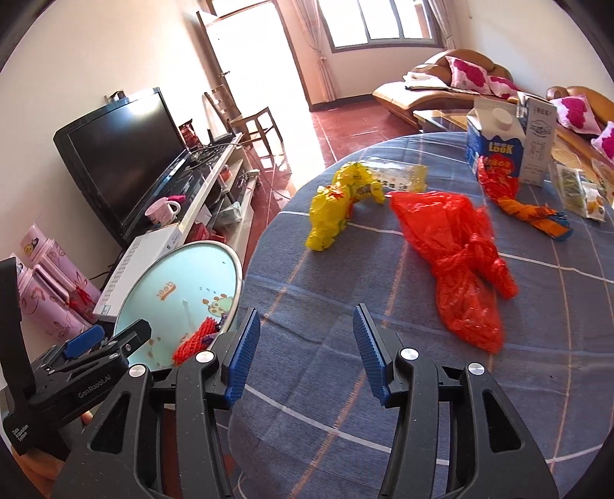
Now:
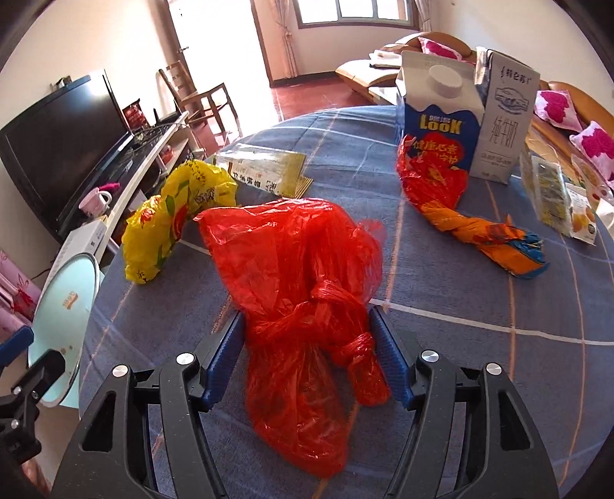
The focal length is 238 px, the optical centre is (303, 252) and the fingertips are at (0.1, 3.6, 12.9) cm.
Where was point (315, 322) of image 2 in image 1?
[475, 254]
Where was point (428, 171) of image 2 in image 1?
[497, 178]
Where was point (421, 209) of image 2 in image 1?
[497, 202]
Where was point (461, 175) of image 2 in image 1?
[514, 181]
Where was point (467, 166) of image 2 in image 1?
[517, 175]
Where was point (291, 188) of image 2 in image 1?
[420, 189]
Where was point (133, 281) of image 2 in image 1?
[309, 249]
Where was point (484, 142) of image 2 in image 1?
[526, 158]
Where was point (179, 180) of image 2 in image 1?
[351, 176]
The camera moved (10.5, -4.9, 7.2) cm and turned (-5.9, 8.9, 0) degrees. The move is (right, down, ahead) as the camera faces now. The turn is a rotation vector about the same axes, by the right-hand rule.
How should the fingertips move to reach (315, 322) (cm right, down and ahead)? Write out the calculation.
Same point in image 1: (475, 254)
Lens distortion: too large to triangulate
Depth by eye ~ 10.3 cm
Right of the camera ~ 0.5 cm
Down from the camera ~ 3.2 cm
Offset = (right, down, depth) - fingertips = (0.5, 3.2, 10.3) - (0.1, 3.6, 12.9) = (0.4, -0.4, -2.6) cm
Between the fingers? maybe
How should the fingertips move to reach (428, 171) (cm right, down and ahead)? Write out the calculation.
Same point in image 1: (497, 178)
Lens distortion: too large to triangulate
Depth by eye ~ 15.7 cm
Right of the camera ~ 9.6 cm
Down from the camera ~ -6.2 cm
Offset = (right, down, depth) - fingertips = (9.6, -6.2, 15.7) - (0.1, 3.6, 12.9) = (9.5, -9.8, 2.8) cm
Between the fingers? no
